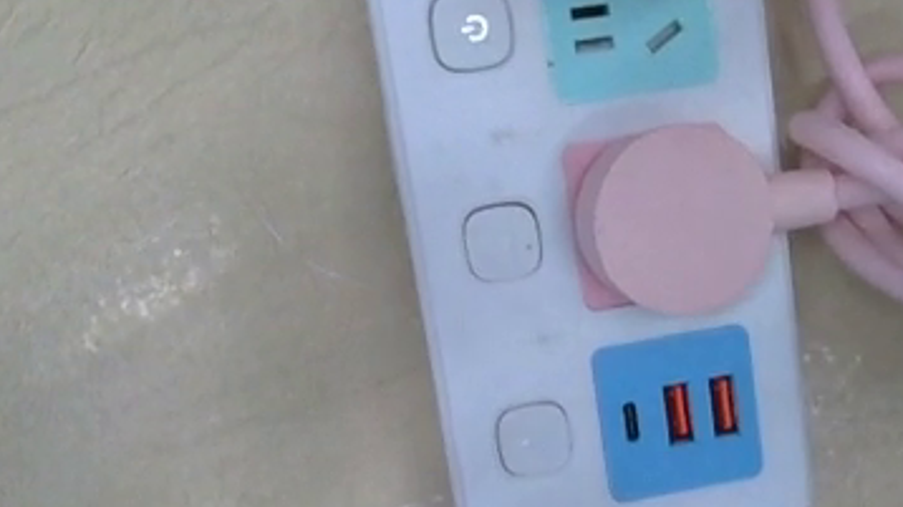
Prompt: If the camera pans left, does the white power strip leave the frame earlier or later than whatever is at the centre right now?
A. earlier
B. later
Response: A. earlier

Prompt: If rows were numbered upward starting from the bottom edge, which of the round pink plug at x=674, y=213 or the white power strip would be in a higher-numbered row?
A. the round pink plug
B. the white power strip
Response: A. the round pink plug

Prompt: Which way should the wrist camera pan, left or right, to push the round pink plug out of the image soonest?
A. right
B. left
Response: B. left

